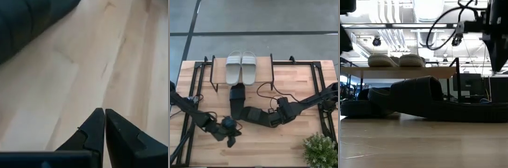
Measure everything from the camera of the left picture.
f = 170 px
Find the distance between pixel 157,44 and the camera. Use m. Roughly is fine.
0.34 metres
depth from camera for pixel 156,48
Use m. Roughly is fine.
0.33 metres
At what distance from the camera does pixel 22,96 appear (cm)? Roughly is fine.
18 centimetres
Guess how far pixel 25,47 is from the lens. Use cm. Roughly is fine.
20 centimetres
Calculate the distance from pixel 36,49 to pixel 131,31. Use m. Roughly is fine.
0.18 metres
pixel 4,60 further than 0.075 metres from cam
yep
